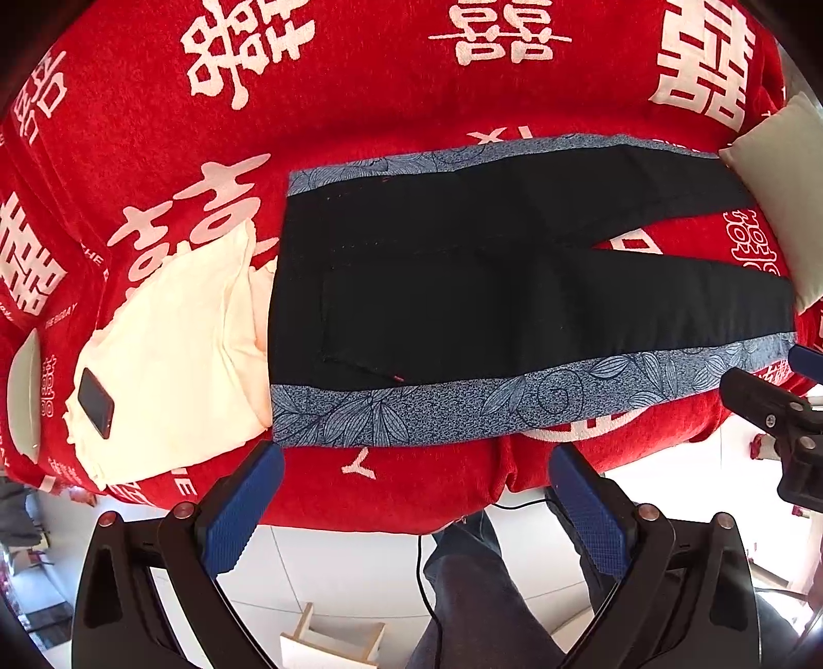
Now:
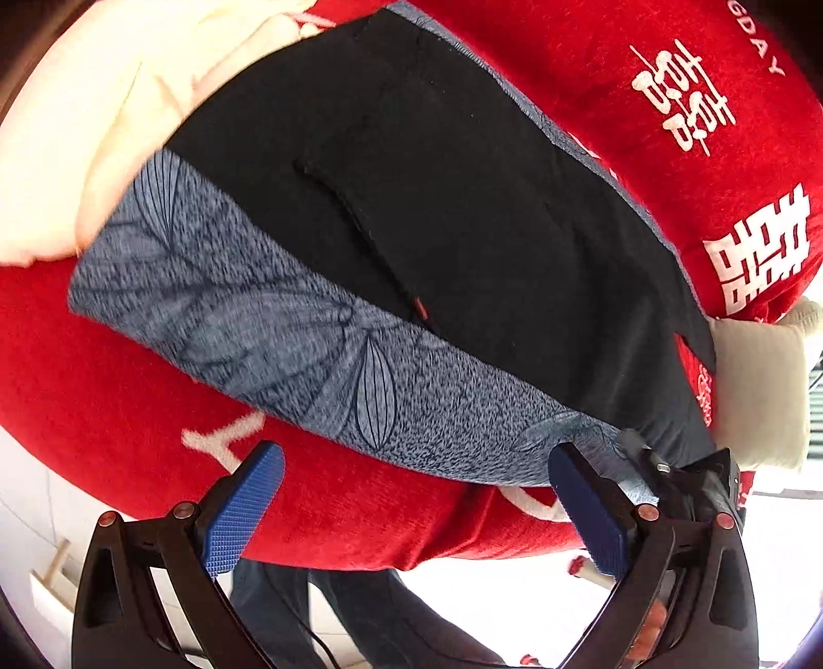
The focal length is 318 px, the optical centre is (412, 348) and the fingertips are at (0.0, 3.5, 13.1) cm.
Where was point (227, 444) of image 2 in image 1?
[359, 465]
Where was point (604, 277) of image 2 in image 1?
[506, 267]
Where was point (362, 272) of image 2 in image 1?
[368, 379]
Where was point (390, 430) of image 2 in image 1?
[407, 433]
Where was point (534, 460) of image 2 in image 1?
[502, 415]
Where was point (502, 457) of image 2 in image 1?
[475, 421]
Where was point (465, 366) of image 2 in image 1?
[428, 391]
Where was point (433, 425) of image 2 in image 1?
[425, 423]
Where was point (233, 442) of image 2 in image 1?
[361, 463]
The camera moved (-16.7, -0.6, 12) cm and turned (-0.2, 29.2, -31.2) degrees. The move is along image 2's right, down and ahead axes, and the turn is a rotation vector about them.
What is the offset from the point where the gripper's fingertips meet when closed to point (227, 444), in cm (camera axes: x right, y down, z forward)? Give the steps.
Match in image 1: (359, 465)
Lens distortion: too large to triangulate
Depth: about 11.2 cm
Right of the camera: about -7.8 cm
Down from the camera: about 4.0 cm
Offset = (right, down, depth) - fingertips = (-7.8, 4.0, 11.2) - (0.0, 3.5, 13.1) = (-7.8, 0.5, -1.9) cm
Between the fingers? no
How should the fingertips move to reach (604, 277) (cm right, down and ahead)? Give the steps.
Match in image 1: (506, 267)
Lens distortion: too large to triangulate
Depth: about 19.5 cm
Right of the camera: about 13.9 cm
Down from the camera: about -5.1 cm
Offset = (right, down, depth) - fingertips = (13.9, -5.1, 19.5) - (0.0, 3.5, 13.1) = (13.9, -8.6, 6.4) cm
Between the fingers? no
